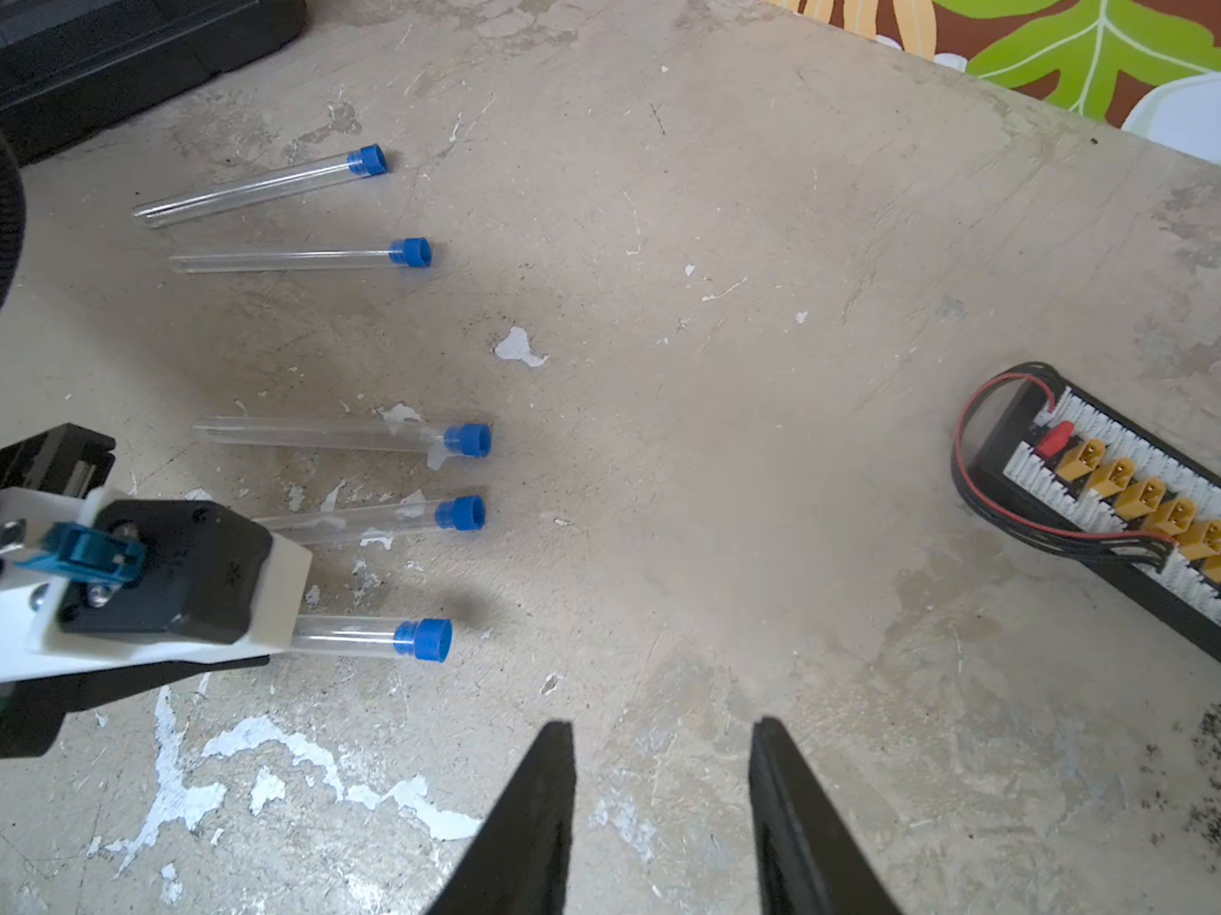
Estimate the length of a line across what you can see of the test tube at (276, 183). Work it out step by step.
Actual span ≈ 16.9 cm
Edge pixels: (135, 219), (384, 157)
Span in pixels = √((384 − 135)² + (219 − 157)²) = 257 px
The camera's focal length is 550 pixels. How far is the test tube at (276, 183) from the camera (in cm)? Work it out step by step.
Depth = focal length × actual span ÷ span in pixels = 550 × 16.9 ÷ 257 = 36.2 cm
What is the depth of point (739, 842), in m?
0.230
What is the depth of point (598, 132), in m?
0.376
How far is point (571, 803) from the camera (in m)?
0.095
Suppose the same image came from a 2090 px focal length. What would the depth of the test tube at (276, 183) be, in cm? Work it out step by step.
Depth = focal length × actual span ÷ span in pixels = 2090 × 16.9 ÷ 257 = 137.4 cm
